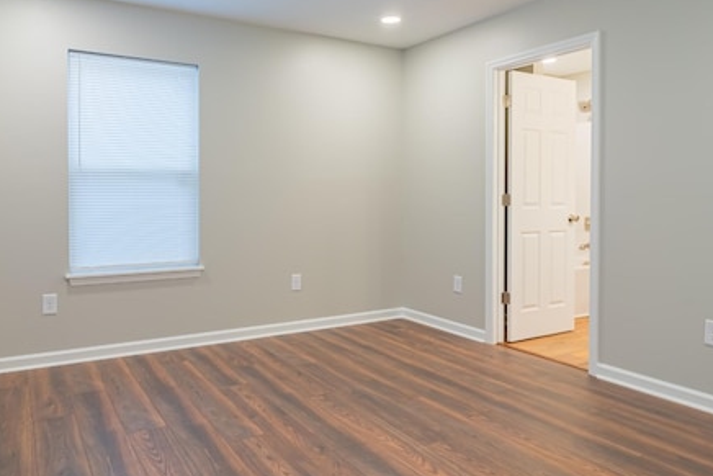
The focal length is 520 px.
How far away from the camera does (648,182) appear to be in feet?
10.4

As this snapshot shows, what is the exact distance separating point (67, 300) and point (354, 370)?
1.97 meters

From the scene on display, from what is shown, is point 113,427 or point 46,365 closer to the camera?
point 113,427

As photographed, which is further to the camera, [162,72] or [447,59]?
[447,59]

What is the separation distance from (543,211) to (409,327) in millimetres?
1457

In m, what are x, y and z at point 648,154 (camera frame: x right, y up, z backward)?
(1.67, 0.49, -3.16)

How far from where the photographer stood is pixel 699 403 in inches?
119

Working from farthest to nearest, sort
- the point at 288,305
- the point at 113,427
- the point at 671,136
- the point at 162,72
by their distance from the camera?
1. the point at 288,305
2. the point at 162,72
3. the point at 671,136
4. the point at 113,427

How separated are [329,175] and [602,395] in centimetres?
253

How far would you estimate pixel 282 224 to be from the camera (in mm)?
4274

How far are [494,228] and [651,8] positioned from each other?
1722 millimetres

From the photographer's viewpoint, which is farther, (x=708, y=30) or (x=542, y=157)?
(x=542, y=157)

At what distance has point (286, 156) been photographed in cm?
425

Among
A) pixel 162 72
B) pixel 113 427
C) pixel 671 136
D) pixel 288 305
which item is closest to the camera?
pixel 113 427

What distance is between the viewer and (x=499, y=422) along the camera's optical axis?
275 cm

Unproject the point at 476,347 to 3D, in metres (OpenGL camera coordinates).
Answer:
(0.88, -0.81, -4.08)

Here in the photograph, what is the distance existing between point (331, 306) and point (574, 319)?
2.16 meters

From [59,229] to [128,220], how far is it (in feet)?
1.49

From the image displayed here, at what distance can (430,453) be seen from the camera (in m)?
2.39

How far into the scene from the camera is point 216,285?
3985mm

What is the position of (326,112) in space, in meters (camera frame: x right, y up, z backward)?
(-0.27, 1.09, -4.44)

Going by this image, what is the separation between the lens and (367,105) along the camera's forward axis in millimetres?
4660

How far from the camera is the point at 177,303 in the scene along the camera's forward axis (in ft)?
12.5
